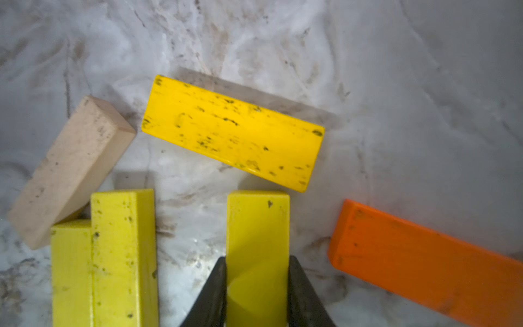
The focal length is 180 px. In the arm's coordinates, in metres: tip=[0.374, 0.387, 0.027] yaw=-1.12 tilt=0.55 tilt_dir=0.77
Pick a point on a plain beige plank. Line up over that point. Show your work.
Plain beige plank: at (71, 169)
Going straight down, the gripper lands at: (258, 267)
Offset right in the picture ≈ -0.110 m
Offset up in the picture ≈ 0.046 m
Picture right, in the arm's axes = (cos(yaw), sin(yaw)) = (cos(-1.12), sin(-1.12)) = (0.436, -0.900)
Picture up, in the arm's axes = (-sin(yaw), cos(yaw)) = (0.900, 0.436)
Move = offset right × picture right + offset up × picture up = -0.110 × (0.436, -0.900) + 0.046 × (0.900, 0.436) = (-0.007, 0.119) m
Target = tip + move = (0.374, 0.387) + (-0.007, 0.119) = (0.367, 0.506) m
Distance to move = √((-0.007)² + 0.119²) = 0.119 m
Lined up to begin with (within 0.02 m)? 0.119 ≥ 0.02, so no
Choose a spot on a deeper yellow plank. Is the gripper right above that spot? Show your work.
Deeper yellow plank: at (233, 133)
Going straight down, the gripper lands at: (258, 267)
Offset right in the picture ≈ -0.011 m
Offset up in the picture ≈ 0.063 m
Picture right, in the arm's axes = (cos(yaw), sin(yaw)) = (cos(-1.12), sin(-1.12)) = (0.436, -0.900)
Picture up, in the arm's axes = (-sin(yaw), cos(yaw)) = (0.900, 0.436)
Move = offset right × picture right + offset up × picture up = -0.011 × (0.436, -0.900) + 0.063 × (0.900, 0.436) = (0.052, 0.037) m
Target = tip + move = (0.374, 0.387) + (0.052, 0.037) = (0.426, 0.424) m
Distance to move = √(0.052² + 0.037²) = 0.064 m
Lined up (within 0.02 m)? 0.064 ≥ 0.02, so no
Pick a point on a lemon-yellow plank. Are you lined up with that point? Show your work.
Lemon-yellow plank: at (257, 223)
Going straight down, the gripper lands at: (258, 267)
Offset right in the picture ≈ 0.002 m
Offset up in the picture ≈ 0.025 m
Picture right, in the arm's axes = (cos(yaw), sin(yaw)) = (cos(-1.12), sin(-1.12)) = (0.436, -0.900)
Picture up, in the arm's axes = (-sin(yaw), cos(yaw)) = (0.900, 0.436)
Move = offset right × picture right + offset up × picture up = 0.002 × (0.436, -0.900) + 0.025 × (0.900, 0.436) = (0.023, 0.009) m
Target = tip + move = (0.374, 0.387) + (0.023, 0.009) = (0.397, 0.396) m
Distance to move = √(0.023² + 0.009²) = 0.025 m
Lined up (within 0.02 m)? 0.025 ≥ 0.02, so no
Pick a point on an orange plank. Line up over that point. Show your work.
Orange plank: at (424, 263)
Going straight down, the gripper lands at: (258, 267)
Offset right in the picture ≈ 0.072 m
Offset up in the picture ≈ 0.011 m
Picture right, in the arm's axes = (cos(yaw), sin(yaw)) = (cos(-1.12), sin(-1.12)) = (0.436, -0.900)
Picture up, in the arm's axes = (-sin(yaw), cos(yaw)) = (0.900, 0.436)
Move = offset right × picture right + offset up × picture up = 0.072 × (0.436, -0.900) + 0.011 × (0.900, 0.436) = (0.041, -0.060) m
Target = tip + move = (0.374, 0.387) + (0.041, -0.060) = (0.415, 0.327) m
Distance to move = √(0.041² + (-0.060)²) = 0.073 m
Lined up to begin with (within 0.02 m)? 0.073 ≥ 0.02, so no
